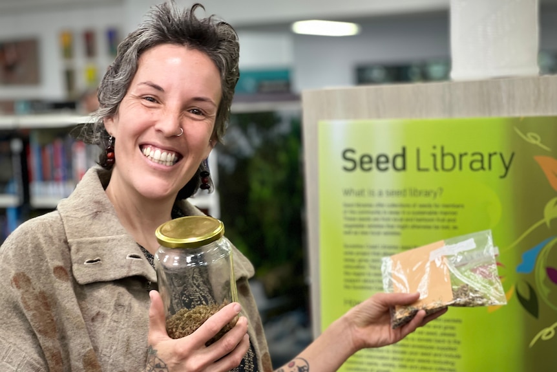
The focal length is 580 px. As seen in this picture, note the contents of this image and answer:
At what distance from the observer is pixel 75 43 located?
759 centimetres

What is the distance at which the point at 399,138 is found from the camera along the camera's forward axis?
5.57ft

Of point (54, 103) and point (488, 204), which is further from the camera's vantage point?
point (54, 103)

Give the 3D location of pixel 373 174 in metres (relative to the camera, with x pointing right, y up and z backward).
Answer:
(0.28, 0.03, -1.74)

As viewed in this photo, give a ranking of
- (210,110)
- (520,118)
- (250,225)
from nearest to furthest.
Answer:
(210,110) < (520,118) < (250,225)

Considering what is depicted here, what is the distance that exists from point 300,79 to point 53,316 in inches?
366

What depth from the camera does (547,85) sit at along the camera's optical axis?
1.56m

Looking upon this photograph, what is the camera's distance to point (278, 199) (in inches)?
153

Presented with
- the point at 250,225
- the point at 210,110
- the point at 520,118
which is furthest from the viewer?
the point at 250,225

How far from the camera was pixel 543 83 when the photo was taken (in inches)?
61.4

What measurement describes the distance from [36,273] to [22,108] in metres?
7.14

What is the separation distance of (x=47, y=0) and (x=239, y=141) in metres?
4.94

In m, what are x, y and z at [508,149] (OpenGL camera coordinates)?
(0.63, 0.10, -1.59)

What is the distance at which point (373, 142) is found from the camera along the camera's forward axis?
1.73 metres

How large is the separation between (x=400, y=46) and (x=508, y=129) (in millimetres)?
7831

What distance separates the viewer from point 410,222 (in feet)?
5.59

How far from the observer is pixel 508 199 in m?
1.60

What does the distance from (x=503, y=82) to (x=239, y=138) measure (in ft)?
7.42

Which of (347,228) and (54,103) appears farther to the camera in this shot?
(54,103)

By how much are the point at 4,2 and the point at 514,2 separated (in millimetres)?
7310

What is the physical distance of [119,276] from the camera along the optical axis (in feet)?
3.55

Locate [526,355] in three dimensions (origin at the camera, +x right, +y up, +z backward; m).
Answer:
(0.69, -0.47, -1.61)
